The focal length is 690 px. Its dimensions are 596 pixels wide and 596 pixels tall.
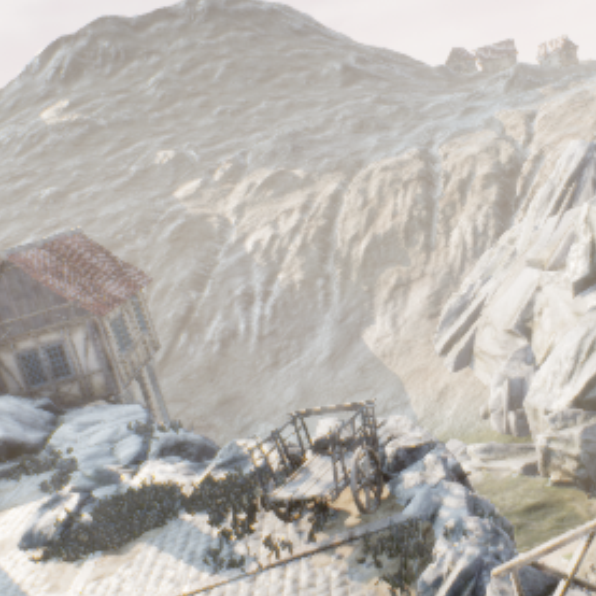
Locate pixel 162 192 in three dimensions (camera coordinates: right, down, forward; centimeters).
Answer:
(-1460, -1223, 8081)

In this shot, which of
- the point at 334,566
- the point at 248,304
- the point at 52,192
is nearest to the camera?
the point at 334,566

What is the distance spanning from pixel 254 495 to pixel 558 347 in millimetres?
21901

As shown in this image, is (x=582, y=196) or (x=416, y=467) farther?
(x=582, y=196)

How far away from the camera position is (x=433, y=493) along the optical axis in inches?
485

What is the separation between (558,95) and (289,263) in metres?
38.7

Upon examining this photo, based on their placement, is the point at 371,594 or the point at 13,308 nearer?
the point at 371,594

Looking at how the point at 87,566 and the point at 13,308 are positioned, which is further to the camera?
the point at 13,308

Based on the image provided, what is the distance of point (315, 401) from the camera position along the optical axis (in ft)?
148

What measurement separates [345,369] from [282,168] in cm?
3598

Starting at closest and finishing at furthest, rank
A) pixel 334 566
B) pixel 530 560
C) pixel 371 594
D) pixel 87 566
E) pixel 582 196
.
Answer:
pixel 530 560 → pixel 371 594 → pixel 334 566 → pixel 87 566 → pixel 582 196

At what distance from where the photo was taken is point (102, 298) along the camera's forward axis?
90.7ft

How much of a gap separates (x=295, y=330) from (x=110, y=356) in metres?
26.0

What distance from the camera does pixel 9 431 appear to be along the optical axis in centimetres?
2283

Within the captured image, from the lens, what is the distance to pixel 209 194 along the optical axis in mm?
76839

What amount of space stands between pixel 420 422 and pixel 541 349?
26.1 ft

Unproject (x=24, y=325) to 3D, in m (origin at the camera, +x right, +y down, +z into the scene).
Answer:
(-9.34, 0.82, 26.70)

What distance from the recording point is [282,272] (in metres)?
57.8

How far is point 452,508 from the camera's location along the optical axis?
1171 cm

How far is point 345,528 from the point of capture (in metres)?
12.6

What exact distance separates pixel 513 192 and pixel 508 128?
1441cm

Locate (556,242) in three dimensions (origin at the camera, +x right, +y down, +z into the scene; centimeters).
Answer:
(1539, -334, 3880)

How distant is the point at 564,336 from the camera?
32.1 metres
